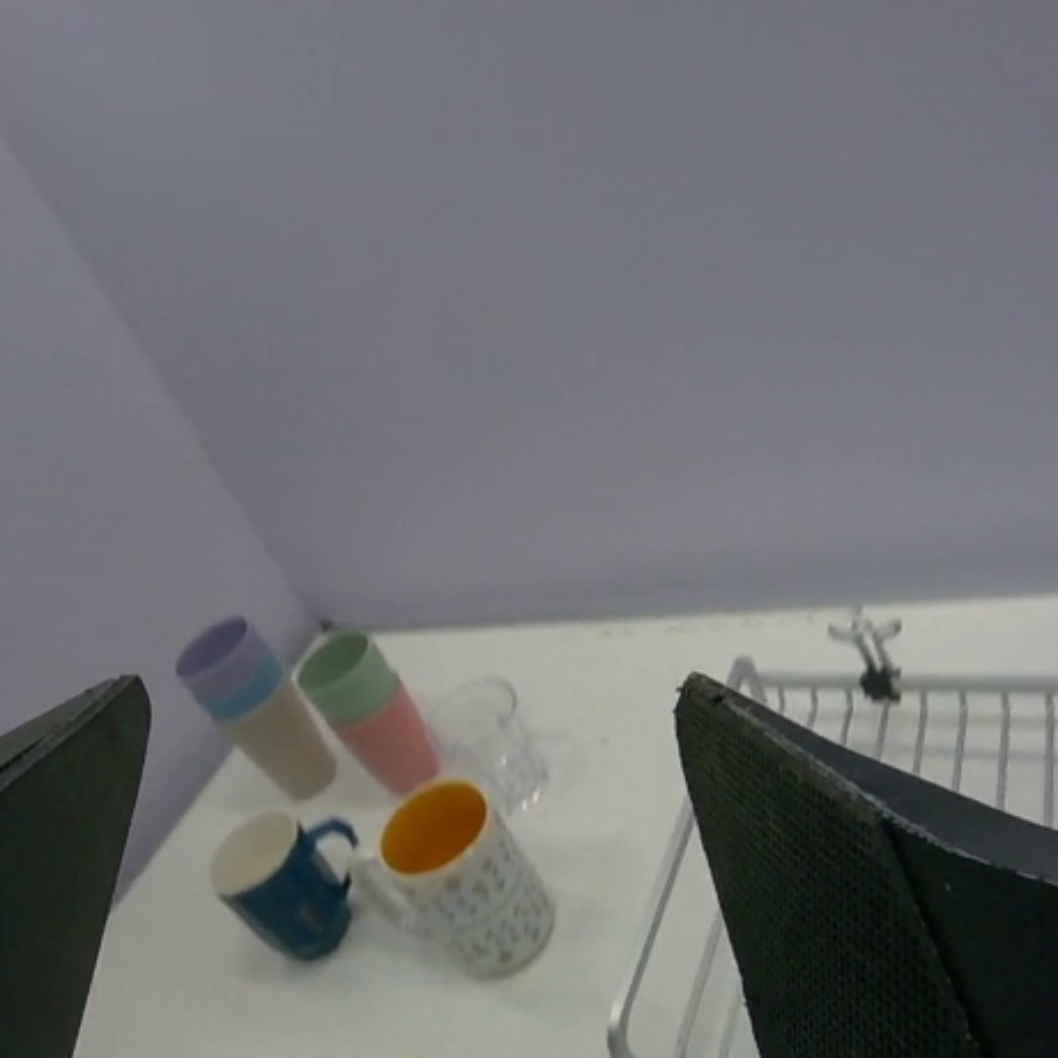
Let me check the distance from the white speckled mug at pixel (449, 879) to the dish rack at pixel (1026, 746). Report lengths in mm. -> 393 millimeters
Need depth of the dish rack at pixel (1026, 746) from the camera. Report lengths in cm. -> 59 centimeters
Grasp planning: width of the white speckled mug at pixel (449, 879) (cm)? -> 10 centimeters
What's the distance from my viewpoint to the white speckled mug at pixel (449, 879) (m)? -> 0.59 meters
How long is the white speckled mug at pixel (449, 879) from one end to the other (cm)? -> 14 centimeters
